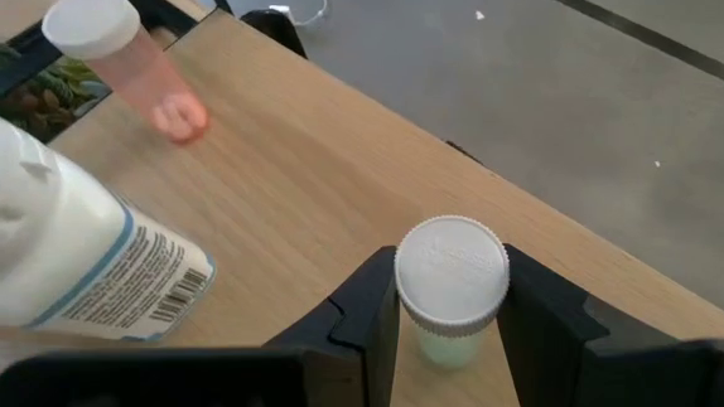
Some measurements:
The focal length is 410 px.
Input: With only the camera's flash as light, would the white cap near (450, 271) receive more flash light than the pink bottle near (131, 66)?
A. yes
B. no
Output: A. yes
Input: If the large white labelled bottle near (75, 261) tows the white cap near (450, 271) behind it, which way is the pair heading in the image, right or left?
A. left
B. right
Output: A. left
Input: If x increases rightward in the image, is the image x of the white cap near (450, 271) minus the image x of the large white labelled bottle near (75, 261) negative or positive?
A. positive
B. negative
Output: A. positive
Input: After turning the picture upside down, would the pink bottle near (131, 66) end up nearer the top edge than the large white labelled bottle near (75, 261)?
A. yes
B. no
Output: B. no
